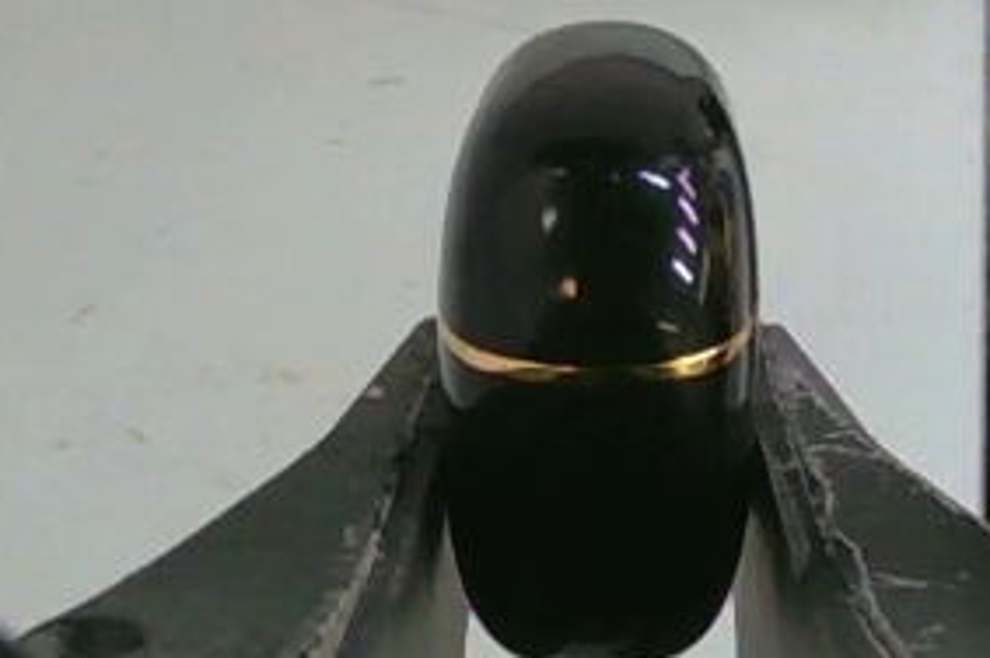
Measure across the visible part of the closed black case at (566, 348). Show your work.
Real size ≈ 2.1 cm
Endpoints: (439, 348), (750, 348)
Apparent size = 750 - 439 = 311 px
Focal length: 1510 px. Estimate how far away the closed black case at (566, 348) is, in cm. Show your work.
Depth = focal length * real size / apparent size = 1510 * 2.1 / 311 = 10.2 cm
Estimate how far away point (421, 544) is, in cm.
10.0
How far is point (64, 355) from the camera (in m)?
0.383
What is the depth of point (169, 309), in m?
0.395
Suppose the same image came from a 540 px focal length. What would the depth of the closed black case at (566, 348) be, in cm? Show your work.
Depth = focal length * real size / apparent size = 540 * 2.1 / 311 = 3.6 cm
